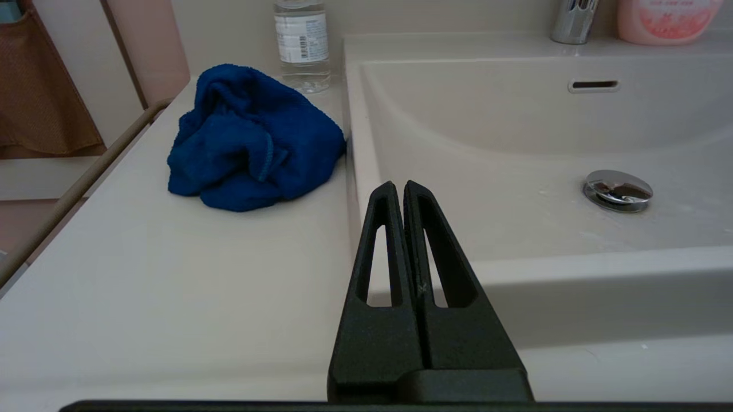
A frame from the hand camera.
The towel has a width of 13.7 cm.
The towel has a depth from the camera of 26.2 cm.
